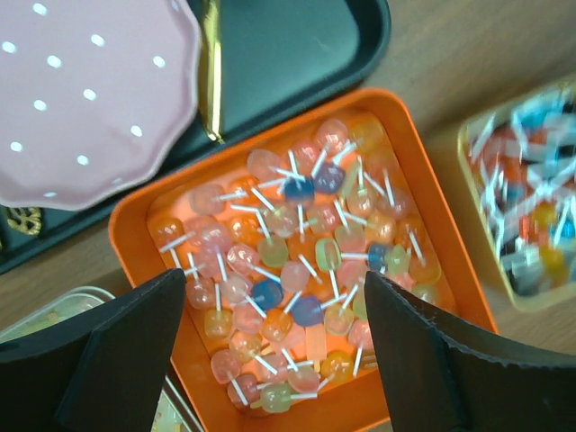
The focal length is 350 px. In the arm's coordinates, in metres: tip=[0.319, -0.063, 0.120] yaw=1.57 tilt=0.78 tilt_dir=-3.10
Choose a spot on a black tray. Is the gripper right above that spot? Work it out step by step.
Black tray: at (292, 54)
Where the gripper would land: (285, 244)
Gap right in the picture ≈ 0.005 m
Gap up in the picture ≈ 0.132 m
Picture right, in the arm's axes = (cos(yaw), sin(yaw)) = (cos(1.57), sin(1.57)) = (0.001, 1.000)
Picture up, in the arm's axes = (-sin(yaw), cos(yaw)) = (-1.000, 0.001)
Move = gap right · picture right + gap up · picture up = 0.005 · (0.001, 1.000) + 0.132 · (-1.000, 0.001) = (-0.132, 0.005) m
Goal = tip + move = (0.319, -0.063) + (-0.132, 0.005) = (0.187, -0.058) m
Length of the move = √((-0.132)² + 0.005²) = 0.132 m
Lined up (within 0.02 m)? 0.132 ≥ 0.02, so no
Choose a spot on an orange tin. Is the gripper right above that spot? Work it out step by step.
Orange tin: at (353, 405)
Where the gripper would land: (285, 244)
Gap right in the picture ≈ 0.048 m
Gap up in the picture ≈ -0.110 m
Picture right, in the arm's axes = (cos(yaw), sin(yaw)) = (cos(1.57), sin(1.57)) = (0.001, 1.000)
Picture up, in the arm's axes = (-sin(yaw), cos(yaw)) = (-1.000, 0.001)
Move = gap right · picture right + gap up · picture up = 0.048 · (0.001, 1.000) + (-0.110) · (-1.000, 0.001) = (0.110, 0.048) m
Goal = tip + move = (0.319, -0.063) + (0.110, 0.048) = (0.429, -0.015) m
Length of the move = √(0.110² + 0.048²) = 0.120 m
Lined up (within 0.02 m)? 0.120 ≥ 0.02, so no
